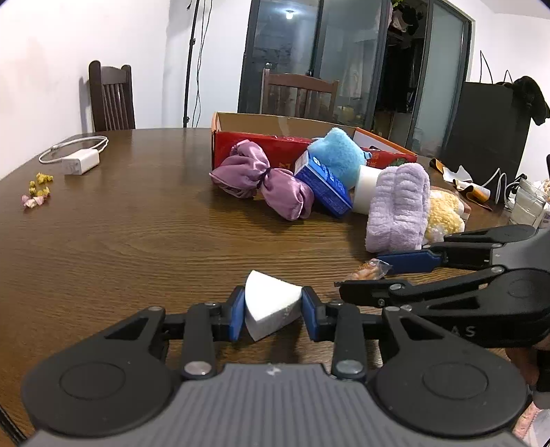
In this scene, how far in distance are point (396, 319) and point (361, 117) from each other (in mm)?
2461

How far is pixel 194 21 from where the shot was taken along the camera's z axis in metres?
1.285

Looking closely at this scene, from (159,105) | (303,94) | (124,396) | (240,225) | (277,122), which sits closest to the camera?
(124,396)

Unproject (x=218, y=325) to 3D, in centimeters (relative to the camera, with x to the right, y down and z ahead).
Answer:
(-2.2, 4.0, 9.4)

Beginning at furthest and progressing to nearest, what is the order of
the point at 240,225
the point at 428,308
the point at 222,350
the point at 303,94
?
1. the point at 303,94
2. the point at 240,225
3. the point at 222,350
4. the point at 428,308

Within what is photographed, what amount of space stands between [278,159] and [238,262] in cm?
17.4

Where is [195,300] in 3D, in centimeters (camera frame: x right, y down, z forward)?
(-5.5, 5.2, 16.5)

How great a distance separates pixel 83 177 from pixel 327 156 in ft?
1.187

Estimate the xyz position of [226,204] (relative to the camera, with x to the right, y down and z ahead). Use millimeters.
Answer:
(-55, -22, 290)

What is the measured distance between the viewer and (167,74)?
62.38 inches

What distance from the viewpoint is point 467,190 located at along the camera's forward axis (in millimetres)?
484

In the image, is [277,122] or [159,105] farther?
[159,105]

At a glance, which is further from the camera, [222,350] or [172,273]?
[172,273]

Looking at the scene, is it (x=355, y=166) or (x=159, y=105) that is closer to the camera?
(x=355, y=166)

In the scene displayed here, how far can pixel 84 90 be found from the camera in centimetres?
59.8

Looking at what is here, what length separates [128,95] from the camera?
2.951ft

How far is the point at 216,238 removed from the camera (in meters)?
0.231

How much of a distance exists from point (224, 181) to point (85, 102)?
0.768 metres

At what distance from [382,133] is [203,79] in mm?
2242

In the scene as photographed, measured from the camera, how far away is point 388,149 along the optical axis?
1.487 feet

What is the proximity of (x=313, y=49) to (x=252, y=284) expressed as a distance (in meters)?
2.245

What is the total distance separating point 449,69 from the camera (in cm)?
192.2

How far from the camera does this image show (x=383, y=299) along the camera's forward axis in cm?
14.0
